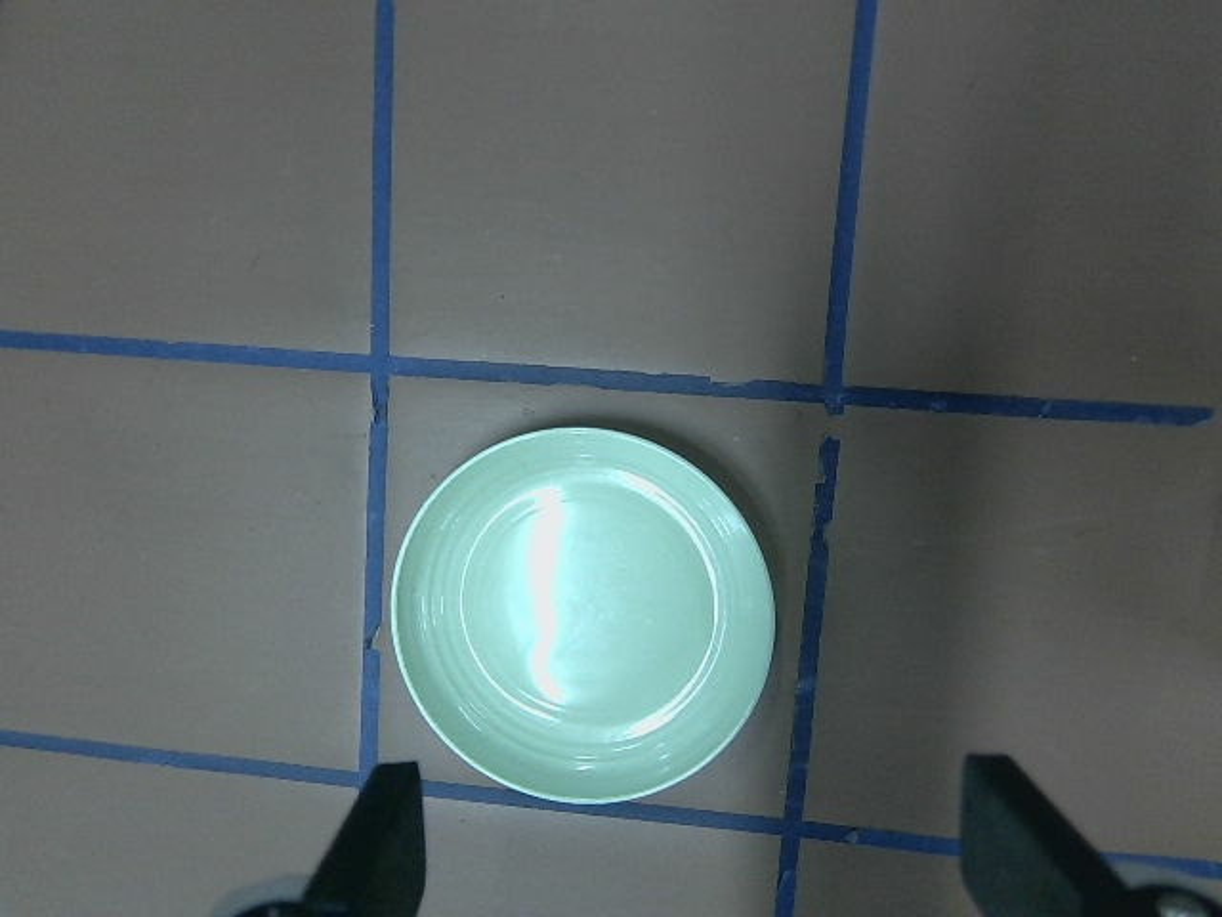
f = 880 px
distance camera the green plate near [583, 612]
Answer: 48.5 cm
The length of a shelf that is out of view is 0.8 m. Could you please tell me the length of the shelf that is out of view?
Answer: The shelf is 0.8 m long.
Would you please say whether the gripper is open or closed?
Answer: The gripper is open.
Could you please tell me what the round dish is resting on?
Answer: The plate is on a grey-brown surface marked with blue lines.
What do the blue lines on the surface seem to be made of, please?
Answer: Adhesive tape
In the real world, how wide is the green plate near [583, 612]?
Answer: 20.6 cm
